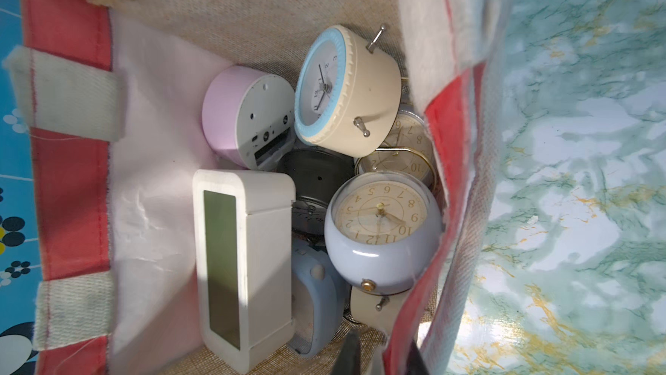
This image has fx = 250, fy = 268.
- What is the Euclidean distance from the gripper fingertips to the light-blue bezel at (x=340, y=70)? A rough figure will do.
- 0.15 m.
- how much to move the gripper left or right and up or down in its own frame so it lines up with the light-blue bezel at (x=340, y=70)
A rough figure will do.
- 0.02 m left and 0.09 m up.
